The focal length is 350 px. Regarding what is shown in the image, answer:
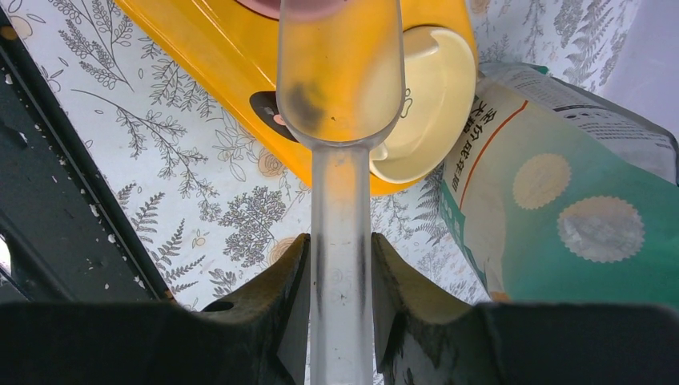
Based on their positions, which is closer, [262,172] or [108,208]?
[108,208]

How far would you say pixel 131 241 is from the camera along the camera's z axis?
25.6cm

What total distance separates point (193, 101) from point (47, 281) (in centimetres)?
16.0

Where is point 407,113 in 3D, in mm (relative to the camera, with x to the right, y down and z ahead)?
(59, -75, 313)

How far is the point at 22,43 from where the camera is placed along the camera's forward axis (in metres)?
0.175

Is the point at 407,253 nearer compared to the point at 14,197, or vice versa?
the point at 14,197

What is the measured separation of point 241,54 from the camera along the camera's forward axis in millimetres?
197

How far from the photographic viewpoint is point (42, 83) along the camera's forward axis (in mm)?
186

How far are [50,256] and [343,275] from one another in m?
0.219

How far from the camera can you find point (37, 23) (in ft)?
0.572

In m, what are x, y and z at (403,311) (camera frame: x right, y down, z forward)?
(0.012, 0.022, 0.066)

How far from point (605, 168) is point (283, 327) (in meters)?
0.228

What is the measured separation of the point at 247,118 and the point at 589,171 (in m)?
0.226

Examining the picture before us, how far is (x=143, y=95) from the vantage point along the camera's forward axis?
8.45 inches

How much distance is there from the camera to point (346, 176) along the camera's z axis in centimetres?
13.7

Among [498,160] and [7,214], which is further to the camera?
[498,160]

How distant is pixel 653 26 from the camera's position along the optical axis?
1.665ft
